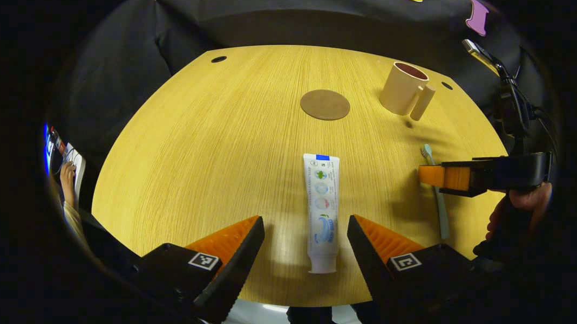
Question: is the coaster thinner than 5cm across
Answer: no

